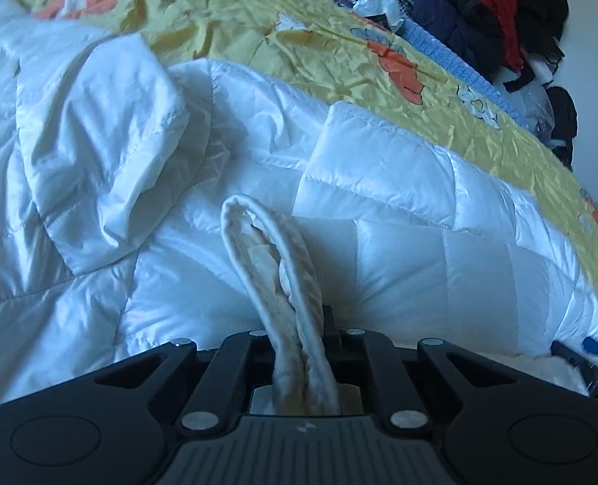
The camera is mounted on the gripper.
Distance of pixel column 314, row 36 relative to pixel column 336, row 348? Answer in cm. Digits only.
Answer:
34.4
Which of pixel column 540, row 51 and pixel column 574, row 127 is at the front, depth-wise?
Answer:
pixel column 540, row 51
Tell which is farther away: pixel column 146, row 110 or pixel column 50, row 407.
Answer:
pixel column 146, row 110
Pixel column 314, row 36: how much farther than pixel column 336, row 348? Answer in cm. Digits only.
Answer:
23.2
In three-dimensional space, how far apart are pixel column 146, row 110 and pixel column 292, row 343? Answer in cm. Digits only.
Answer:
10.0
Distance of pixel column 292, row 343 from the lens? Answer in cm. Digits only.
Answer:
10.5
